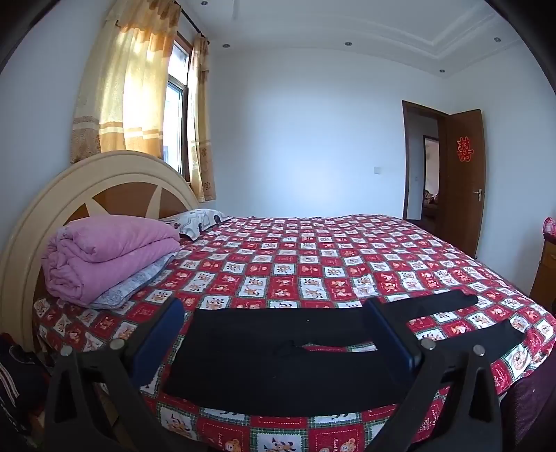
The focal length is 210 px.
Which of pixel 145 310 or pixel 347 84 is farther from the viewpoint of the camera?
pixel 347 84

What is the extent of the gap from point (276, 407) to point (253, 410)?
3.8cm

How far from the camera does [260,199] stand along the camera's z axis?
2561mm

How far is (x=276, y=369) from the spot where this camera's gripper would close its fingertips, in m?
0.305

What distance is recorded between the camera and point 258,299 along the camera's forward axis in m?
0.595

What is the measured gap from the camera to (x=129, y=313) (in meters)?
0.482

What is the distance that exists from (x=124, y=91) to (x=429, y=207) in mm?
5170

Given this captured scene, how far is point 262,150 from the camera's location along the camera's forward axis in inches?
94.36

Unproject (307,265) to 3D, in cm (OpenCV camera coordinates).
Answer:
(13.9, 11.2, 81.2)

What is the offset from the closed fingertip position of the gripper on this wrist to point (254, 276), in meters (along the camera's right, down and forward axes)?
(-0.058, 0.105, 0.615)

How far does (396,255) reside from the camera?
2.802 ft

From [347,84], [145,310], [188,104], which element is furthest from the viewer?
[347,84]

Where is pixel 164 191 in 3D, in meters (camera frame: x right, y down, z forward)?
(-0.761, -0.323, 1.352)

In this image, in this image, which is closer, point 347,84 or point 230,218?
point 230,218

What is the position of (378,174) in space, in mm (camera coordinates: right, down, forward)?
(1354, -788, 2372)

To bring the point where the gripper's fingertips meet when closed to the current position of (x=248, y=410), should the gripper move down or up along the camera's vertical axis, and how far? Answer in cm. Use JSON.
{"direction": "down", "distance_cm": 25.4}

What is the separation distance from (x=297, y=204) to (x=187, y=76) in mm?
1978

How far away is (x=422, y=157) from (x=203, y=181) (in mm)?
4452

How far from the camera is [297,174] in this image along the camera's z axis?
245.4cm

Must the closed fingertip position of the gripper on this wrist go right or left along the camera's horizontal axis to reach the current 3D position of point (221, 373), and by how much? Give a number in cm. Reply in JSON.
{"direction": "left", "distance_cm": 9.4}

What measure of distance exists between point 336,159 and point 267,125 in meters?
0.932

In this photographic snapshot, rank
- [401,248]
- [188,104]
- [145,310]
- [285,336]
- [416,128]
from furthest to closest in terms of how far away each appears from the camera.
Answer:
[416,128] > [188,104] > [401,248] > [145,310] > [285,336]

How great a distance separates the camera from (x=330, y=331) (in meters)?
0.449

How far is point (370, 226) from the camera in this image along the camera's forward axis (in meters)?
1.400

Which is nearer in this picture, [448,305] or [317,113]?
[448,305]

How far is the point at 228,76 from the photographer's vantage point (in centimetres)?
212.0

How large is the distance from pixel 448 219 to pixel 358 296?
2.906 metres
